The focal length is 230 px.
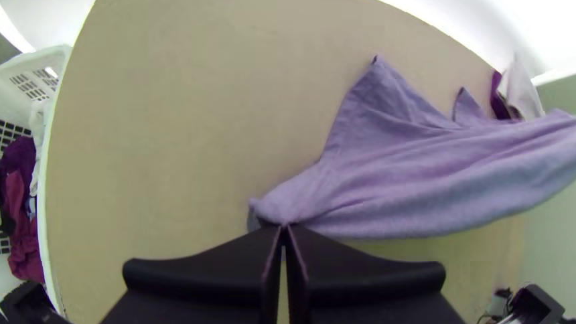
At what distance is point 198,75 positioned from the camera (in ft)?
0.798

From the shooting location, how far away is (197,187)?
231 millimetres

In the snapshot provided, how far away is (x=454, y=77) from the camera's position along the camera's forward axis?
1.189ft

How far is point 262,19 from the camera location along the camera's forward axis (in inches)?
10.66

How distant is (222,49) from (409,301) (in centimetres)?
29.3

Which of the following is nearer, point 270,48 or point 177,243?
point 177,243

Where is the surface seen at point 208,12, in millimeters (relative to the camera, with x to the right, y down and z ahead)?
(-106, -205, 254)

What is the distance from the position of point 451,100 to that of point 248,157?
1.265 feet

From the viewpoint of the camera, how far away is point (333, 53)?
0.952ft

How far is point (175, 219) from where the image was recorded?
0.222 meters

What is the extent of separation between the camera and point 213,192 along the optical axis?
235mm

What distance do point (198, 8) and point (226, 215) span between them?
27.7 cm

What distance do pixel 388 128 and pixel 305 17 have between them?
7.70 inches

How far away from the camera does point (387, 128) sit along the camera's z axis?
278 millimetres

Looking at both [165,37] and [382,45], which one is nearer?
[165,37]

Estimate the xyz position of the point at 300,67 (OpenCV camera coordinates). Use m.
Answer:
(0.016, -0.119, 0.275)

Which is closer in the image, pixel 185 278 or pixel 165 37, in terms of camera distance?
pixel 185 278
